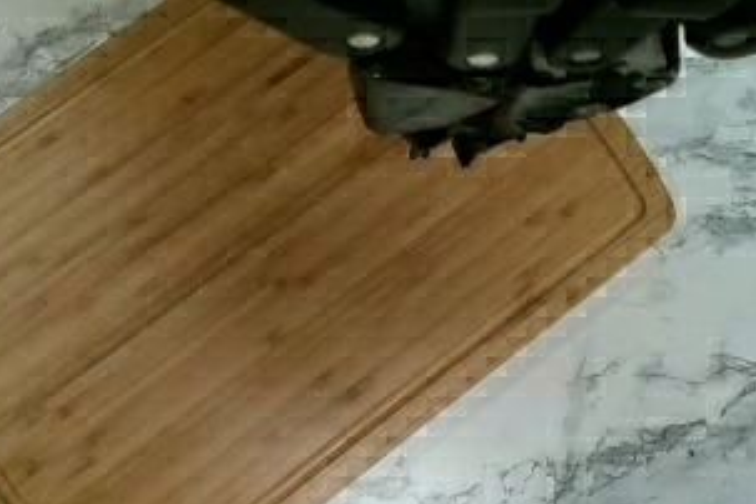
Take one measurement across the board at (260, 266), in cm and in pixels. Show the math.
True size ≈ 29.4 cm
Endpoints: (96, 48), (394, 445)
Apparent size = √((394 − 96)² + (445 − 48)²) = 496 px
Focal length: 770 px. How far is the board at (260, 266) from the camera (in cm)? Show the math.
Distance = focal length × true size / apparent size = 770 × 29.4 / 496 = 45.6 cm
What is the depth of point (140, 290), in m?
0.436
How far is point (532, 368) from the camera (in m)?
0.437
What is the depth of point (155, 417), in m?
0.422
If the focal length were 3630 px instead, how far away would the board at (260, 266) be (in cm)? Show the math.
Distance = focal length × true size / apparent size = 3630 × 29.4 / 496 = 215.2 cm
